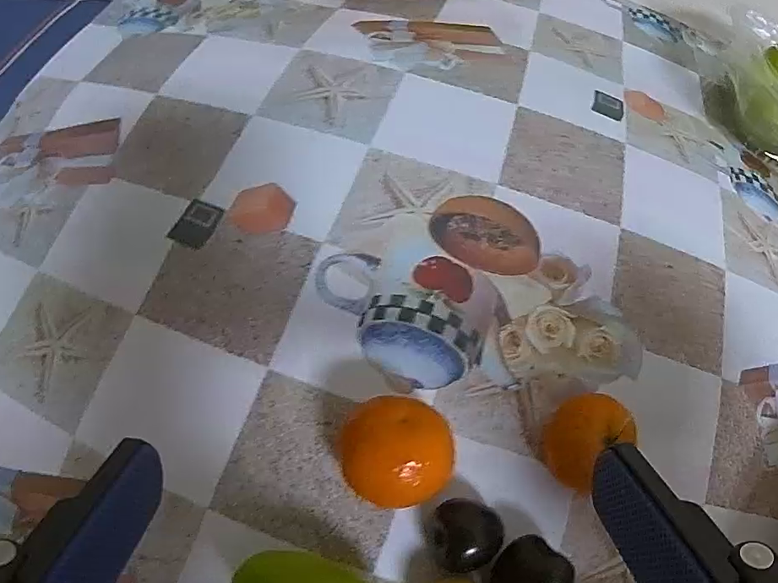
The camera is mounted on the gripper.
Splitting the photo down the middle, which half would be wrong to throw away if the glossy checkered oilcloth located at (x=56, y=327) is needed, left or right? Left.
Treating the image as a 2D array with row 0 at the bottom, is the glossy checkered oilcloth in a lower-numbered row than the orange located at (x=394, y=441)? No.
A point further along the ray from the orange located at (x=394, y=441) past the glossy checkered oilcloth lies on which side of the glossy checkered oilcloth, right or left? Left.
